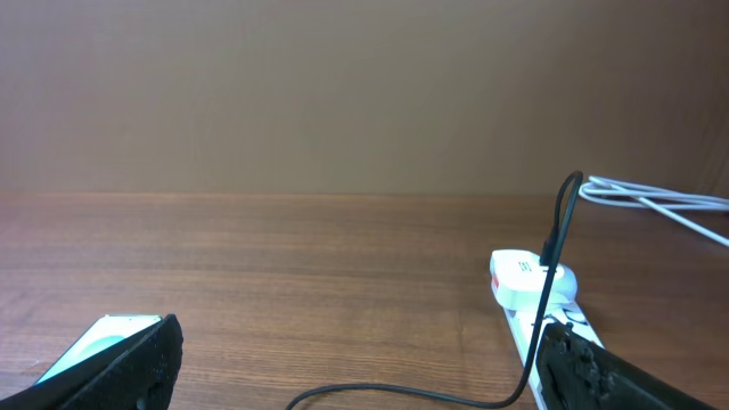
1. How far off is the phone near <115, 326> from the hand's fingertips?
35.9 cm.
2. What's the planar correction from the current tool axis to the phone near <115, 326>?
23.7 cm to the left, 18.2 cm down.
